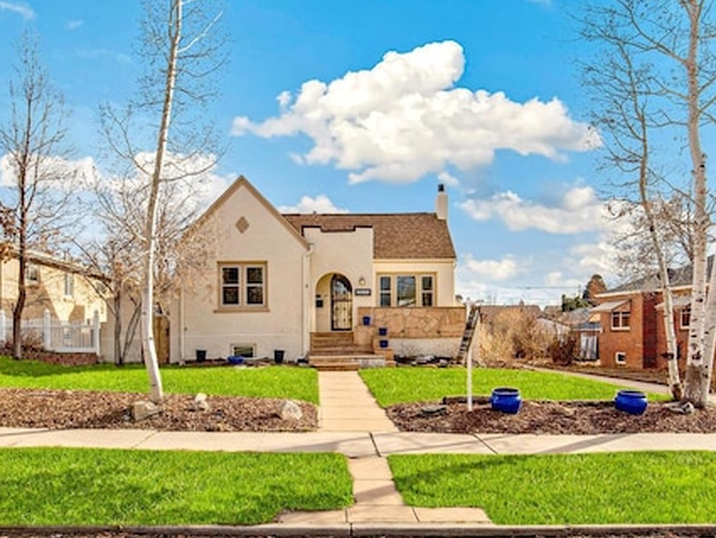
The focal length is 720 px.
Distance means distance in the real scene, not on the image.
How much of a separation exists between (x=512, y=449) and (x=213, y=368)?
1279cm

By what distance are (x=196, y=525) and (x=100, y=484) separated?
5.45 ft

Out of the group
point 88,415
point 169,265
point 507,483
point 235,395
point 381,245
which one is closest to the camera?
point 507,483

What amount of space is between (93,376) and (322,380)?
5.63m

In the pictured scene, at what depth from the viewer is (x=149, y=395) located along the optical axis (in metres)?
13.1

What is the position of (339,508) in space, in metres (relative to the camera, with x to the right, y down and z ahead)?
(-0.18, 2.26, 6.97)

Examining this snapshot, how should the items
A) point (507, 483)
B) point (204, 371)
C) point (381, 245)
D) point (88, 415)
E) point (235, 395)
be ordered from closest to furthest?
point (507, 483) < point (88, 415) < point (235, 395) < point (204, 371) < point (381, 245)

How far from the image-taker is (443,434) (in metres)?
11.1

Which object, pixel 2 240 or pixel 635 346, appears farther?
pixel 635 346

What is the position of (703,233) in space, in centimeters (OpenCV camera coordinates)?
(617, -64, 1320)

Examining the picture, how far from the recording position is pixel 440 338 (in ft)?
82.0

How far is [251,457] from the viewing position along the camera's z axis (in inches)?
349

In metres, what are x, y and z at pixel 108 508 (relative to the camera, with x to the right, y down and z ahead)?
(-2.30, 2.20, 6.71)

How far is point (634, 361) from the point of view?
30698 millimetres

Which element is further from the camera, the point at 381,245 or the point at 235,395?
the point at 381,245

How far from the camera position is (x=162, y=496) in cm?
708

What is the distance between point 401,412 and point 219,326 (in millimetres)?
12815

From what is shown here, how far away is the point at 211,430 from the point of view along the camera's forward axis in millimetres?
10830

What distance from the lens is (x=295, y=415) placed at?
11711mm

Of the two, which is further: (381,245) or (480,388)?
(381,245)

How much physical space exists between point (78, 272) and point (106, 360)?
124 inches

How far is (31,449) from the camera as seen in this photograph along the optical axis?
903 centimetres

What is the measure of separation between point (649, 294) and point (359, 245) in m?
12.4
